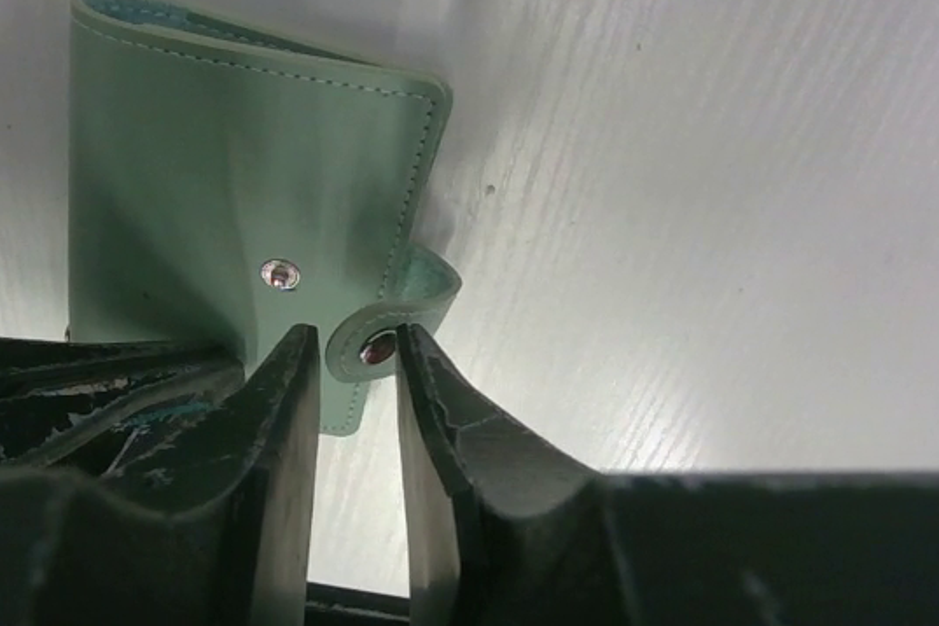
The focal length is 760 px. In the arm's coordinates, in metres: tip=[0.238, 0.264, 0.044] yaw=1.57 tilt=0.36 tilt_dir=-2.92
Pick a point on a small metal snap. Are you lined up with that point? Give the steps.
Small metal snap: pixel (282, 275)
Where the gripper would land: (364, 277)
Offset right in the picture ~ -0.019 m
Offset up in the picture ~ 0.000 m
Picture right, in the arm's axes = (cos(yaw), sin(yaw)) = (cos(1.57), sin(1.57)) = (0.001, 1.000)
Picture up, in the arm's axes = (-sin(yaw), cos(yaw)) = (-1.000, 0.001)
Move = offset right * picture right + offset up * picture up = -0.019 * (0.001, 1.000) + 0.000 * (-1.000, 0.001) = (0.000, -0.019) m
New position = tip + move = (0.238, 0.264) + (0.000, -0.019) = (0.238, 0.245) m
Distance to move = sqrt(0.000**2 + (-0.019)**2) = 0.019 m
Lined up (within 0.02 m)? 0.019 < 0.02, so yes
